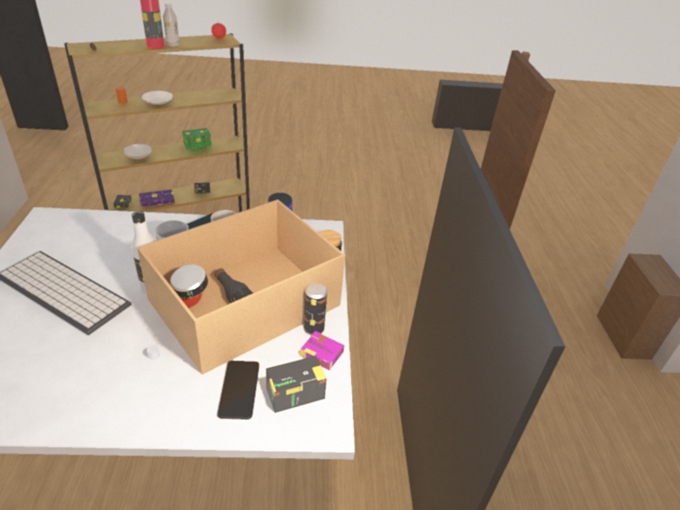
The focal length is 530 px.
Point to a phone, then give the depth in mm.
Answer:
(239, 390), 1153 mm

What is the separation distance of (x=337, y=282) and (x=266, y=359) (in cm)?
26.2

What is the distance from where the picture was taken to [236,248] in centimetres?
146.2

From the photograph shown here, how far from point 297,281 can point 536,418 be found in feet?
4.88

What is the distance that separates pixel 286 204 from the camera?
1.57 metres

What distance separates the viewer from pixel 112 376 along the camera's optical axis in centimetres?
116.9

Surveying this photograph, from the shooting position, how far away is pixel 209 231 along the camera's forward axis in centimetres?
136.8

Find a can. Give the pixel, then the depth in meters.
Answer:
(314, 308), 1.246 meters

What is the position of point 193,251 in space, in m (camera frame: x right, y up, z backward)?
(-0.381, 0.010, -1.368)

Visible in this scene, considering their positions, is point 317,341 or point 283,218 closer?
point 317,341

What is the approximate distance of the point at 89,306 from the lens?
1311mm

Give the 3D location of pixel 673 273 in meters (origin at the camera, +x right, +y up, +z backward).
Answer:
(1.509, -0.083, -2.385)

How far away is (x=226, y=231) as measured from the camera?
1.41m

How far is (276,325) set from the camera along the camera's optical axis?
1.27m

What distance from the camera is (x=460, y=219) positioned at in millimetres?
1433

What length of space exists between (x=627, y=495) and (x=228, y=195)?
2281 mm

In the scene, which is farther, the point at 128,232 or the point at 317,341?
the point at 128,232

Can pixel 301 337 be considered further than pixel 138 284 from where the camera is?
No

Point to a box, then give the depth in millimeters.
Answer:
(322, 349), 1237 millimeters

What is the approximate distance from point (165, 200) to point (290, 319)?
1.74 metres
